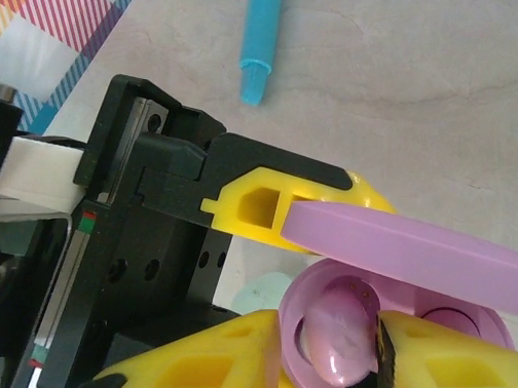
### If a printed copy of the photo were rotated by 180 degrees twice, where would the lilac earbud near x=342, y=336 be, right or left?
right

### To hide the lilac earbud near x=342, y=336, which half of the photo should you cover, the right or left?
right

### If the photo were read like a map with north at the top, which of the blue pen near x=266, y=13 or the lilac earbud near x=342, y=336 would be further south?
the lilac earbud

